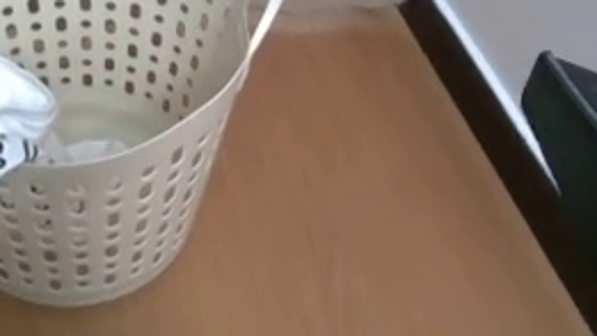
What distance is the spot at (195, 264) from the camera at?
Approximately 97 cm.
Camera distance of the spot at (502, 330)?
It's roughly 100 cm from the lens.
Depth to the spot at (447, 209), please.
About 112 cm.
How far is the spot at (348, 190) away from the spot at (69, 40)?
Best guess: 45 cm.
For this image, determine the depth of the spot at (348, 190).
Somewhere near 110 cm.
